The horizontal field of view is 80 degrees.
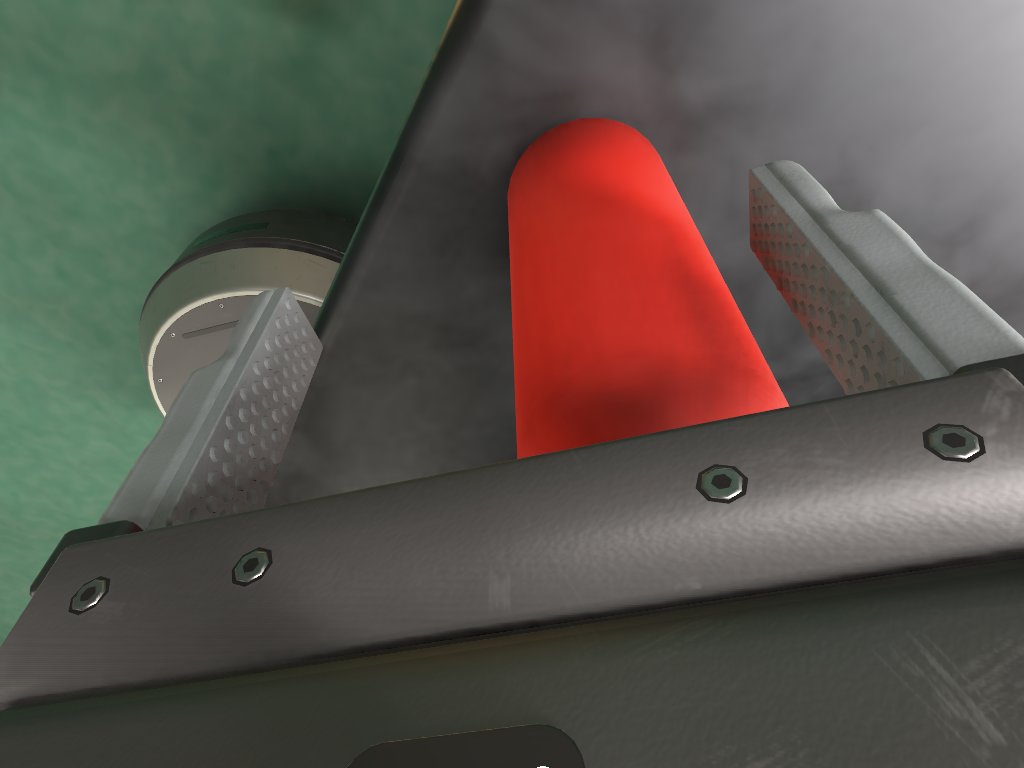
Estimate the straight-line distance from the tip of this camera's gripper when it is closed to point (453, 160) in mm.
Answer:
108

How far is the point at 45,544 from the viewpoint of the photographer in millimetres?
1795

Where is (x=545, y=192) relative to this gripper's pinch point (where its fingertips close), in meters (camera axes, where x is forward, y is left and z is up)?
(0.046, -0.010, 0.032)

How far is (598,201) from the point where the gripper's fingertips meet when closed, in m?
0.043

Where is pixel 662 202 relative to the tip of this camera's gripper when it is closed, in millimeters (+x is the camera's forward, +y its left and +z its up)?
(30, -43, 25)

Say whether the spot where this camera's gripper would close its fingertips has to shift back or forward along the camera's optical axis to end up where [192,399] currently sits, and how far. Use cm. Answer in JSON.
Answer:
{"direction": "back", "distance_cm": 2.8}

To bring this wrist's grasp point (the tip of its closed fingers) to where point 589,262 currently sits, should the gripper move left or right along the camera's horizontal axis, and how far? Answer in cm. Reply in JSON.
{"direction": "right", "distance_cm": 1.9}

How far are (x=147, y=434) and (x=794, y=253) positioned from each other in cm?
169.8

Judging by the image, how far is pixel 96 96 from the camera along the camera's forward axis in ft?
3.316

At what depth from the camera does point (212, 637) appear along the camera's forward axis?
61mm

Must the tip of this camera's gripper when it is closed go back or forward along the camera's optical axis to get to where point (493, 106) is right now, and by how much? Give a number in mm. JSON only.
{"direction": "forward", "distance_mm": 75}

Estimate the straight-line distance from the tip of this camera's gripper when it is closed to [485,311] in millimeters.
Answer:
133

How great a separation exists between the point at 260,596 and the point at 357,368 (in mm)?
247

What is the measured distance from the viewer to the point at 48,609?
70 millimetres

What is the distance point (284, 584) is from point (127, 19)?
119.4cm

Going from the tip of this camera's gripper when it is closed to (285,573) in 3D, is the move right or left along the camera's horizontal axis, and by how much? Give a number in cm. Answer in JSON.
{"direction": "left", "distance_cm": 2.5}

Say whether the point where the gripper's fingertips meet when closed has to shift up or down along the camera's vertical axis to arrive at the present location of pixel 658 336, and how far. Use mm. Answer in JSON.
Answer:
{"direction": "down", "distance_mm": 19}

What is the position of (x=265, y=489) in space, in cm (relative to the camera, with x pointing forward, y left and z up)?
(12.4, 5.0, -2.1)

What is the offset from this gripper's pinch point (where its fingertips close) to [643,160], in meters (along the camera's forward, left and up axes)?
(0.054, -0.043, 0.045)

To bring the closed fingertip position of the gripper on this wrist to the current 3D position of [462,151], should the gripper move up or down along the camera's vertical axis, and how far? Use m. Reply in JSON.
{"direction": "up", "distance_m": 0.061}
